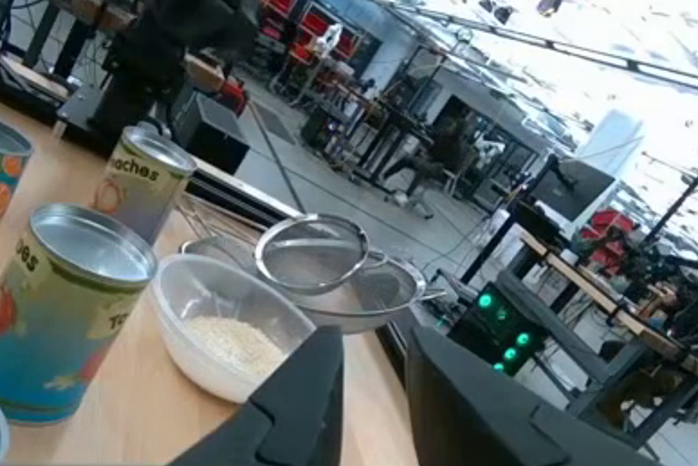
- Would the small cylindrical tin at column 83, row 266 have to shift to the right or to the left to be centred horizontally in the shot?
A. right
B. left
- A
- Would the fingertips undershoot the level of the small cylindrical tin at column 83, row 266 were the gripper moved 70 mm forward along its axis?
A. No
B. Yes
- B
